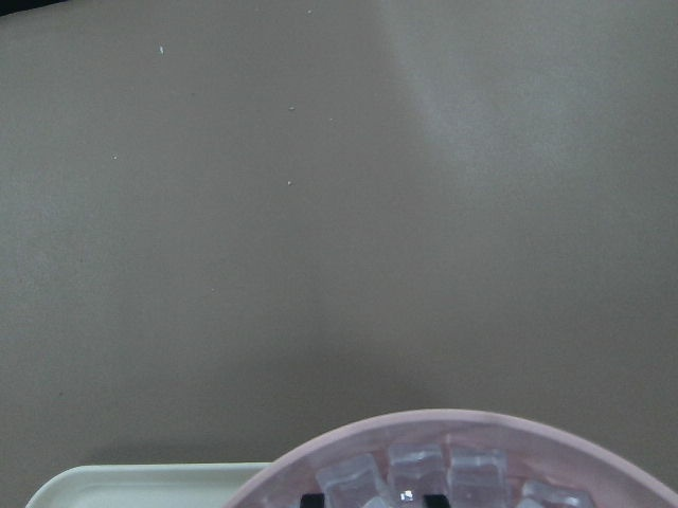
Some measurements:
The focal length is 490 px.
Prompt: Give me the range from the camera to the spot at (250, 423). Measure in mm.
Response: 261 mm.

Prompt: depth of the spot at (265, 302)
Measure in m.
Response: 0.285 m.

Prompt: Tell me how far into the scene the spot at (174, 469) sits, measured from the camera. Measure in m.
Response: 0.251 m.

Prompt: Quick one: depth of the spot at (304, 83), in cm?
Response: 34.0 cm.

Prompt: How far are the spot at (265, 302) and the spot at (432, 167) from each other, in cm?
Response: 13.1 cm.

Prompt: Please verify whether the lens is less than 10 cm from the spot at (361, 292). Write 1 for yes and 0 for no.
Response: 0

